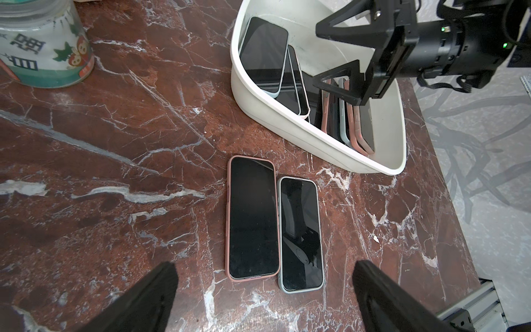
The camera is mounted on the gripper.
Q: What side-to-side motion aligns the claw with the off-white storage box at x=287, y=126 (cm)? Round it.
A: Right 3 cm
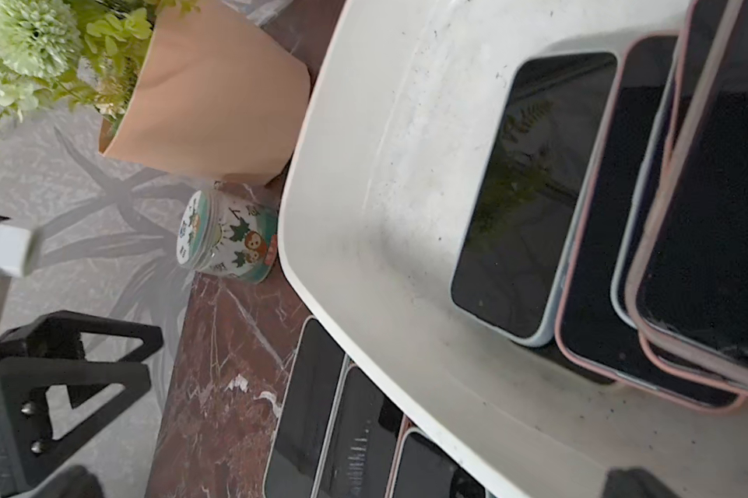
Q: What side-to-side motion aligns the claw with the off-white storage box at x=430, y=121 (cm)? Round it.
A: Right 6 cm
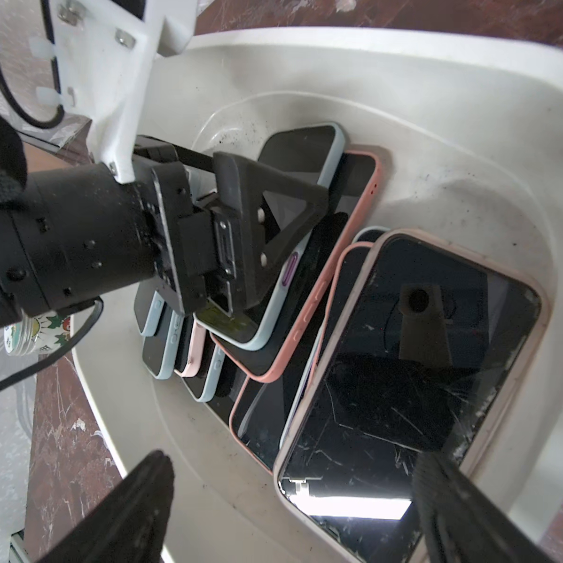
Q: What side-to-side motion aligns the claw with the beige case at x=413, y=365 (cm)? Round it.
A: Right 6 cm
